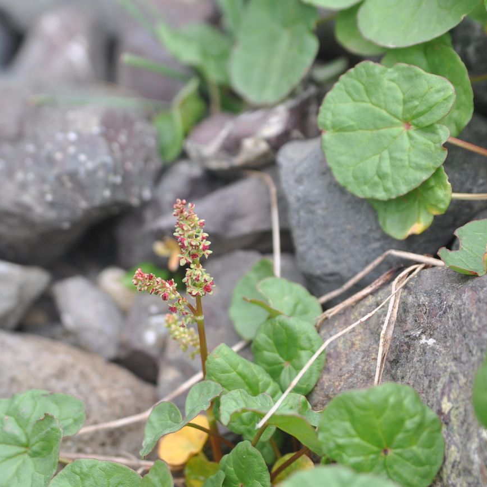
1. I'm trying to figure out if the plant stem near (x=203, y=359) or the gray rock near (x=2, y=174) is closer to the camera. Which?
Of the plant stem near (x=203, y=359) and the gray rock near (x=2, y=174), nearest the camera position is the plant stem.
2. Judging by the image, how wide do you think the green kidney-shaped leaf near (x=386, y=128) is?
The real width of the green kidney-shaped leaf near (x=386, y=128) is roughly 3.5cm.
